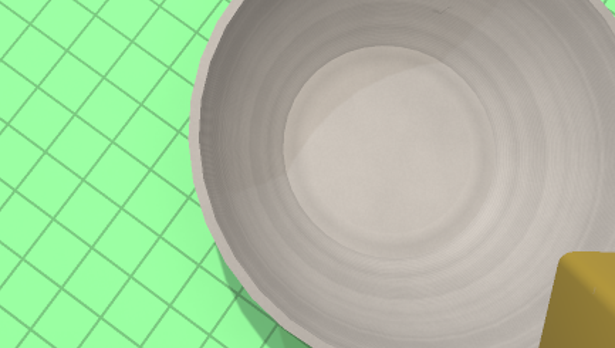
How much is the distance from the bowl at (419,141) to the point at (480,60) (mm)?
36 mm
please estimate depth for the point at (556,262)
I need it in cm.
20.0 cm
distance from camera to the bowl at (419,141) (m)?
0.217 m
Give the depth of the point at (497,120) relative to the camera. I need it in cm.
22.1 cm
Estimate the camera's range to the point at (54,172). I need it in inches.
7.8 in
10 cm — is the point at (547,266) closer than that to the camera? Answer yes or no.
no
